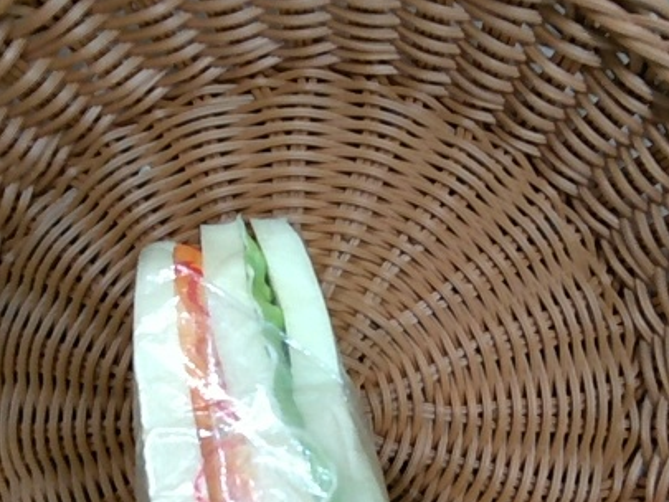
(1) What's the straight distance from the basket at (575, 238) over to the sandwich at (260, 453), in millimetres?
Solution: 130 mm
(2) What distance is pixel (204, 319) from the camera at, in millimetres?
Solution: 159 mm
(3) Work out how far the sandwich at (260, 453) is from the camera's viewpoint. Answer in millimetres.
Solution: 133 mm
